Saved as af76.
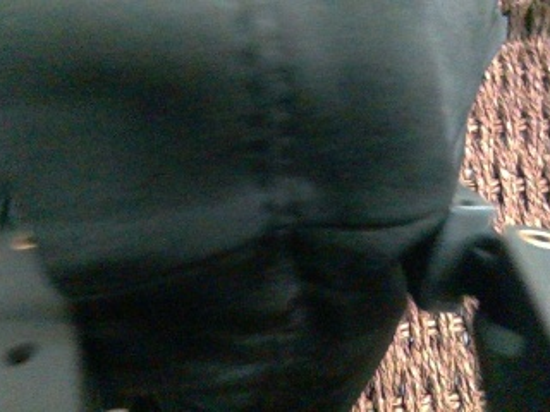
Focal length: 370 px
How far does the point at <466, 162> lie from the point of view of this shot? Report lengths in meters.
0.154 meters
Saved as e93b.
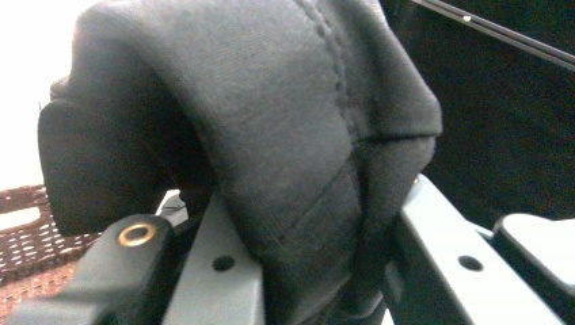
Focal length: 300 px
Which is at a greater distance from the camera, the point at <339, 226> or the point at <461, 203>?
The point at <461, 203>
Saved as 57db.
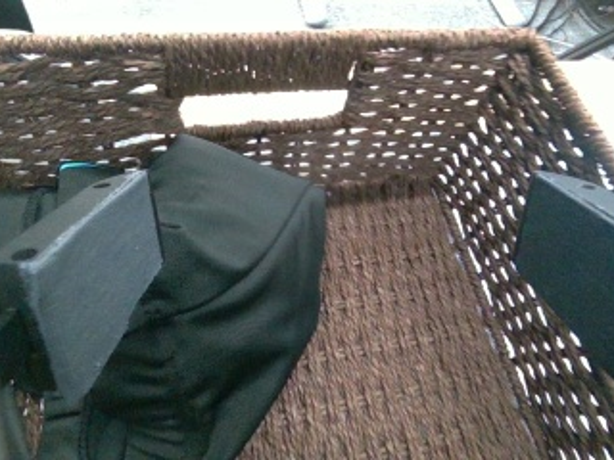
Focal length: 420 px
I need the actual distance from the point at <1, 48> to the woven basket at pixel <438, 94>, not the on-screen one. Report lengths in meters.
0.191 meters
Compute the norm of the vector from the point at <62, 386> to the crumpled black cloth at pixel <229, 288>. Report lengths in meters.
0.073 meters
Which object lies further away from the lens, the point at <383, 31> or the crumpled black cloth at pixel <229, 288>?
The point at <383, 31>
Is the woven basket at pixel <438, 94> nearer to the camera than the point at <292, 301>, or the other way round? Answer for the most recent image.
The point at <292, 301>
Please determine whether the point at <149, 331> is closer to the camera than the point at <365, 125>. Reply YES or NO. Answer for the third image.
YES
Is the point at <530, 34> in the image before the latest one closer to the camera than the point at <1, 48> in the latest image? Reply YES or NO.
NO
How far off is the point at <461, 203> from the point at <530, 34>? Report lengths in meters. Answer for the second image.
0.721 meters
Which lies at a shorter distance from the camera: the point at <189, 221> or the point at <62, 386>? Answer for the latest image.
The point at <62, 386>
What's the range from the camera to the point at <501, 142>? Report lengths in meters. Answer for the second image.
1.198 meters
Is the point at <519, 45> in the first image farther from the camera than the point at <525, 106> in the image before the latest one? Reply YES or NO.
NO
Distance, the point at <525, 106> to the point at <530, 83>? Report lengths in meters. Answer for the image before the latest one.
0.086 meters
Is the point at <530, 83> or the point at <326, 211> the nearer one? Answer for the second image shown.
The point at <326, 211>
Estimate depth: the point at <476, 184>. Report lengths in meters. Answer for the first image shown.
0.152 meters
